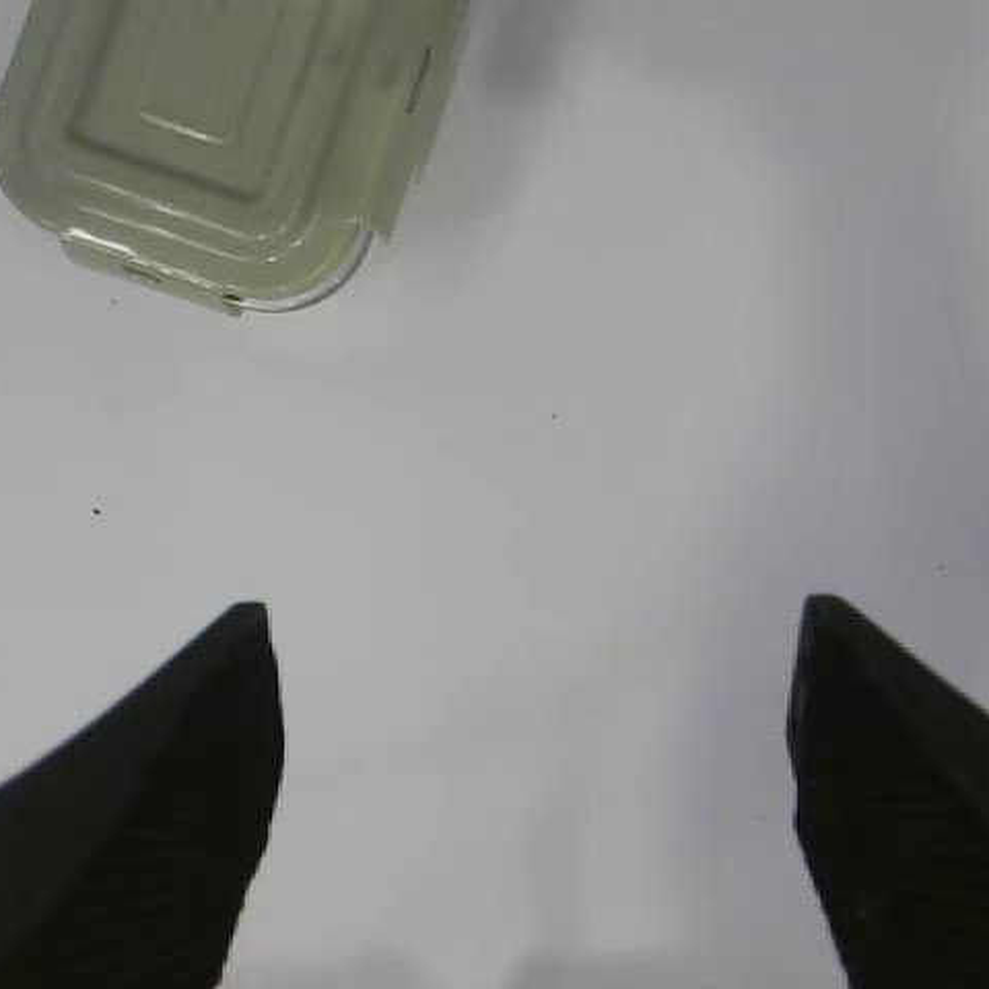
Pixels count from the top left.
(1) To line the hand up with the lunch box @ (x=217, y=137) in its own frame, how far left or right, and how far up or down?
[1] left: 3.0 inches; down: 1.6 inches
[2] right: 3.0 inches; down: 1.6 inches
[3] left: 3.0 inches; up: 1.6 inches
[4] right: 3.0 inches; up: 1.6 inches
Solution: 3
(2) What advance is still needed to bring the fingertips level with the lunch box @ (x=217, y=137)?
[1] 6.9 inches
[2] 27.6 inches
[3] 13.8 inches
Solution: 1
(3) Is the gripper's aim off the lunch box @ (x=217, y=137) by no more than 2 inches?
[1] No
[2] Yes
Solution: 1
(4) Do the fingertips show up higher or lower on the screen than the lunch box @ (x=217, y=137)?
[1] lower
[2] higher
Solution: 1
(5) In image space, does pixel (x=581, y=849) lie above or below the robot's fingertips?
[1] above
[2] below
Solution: 2
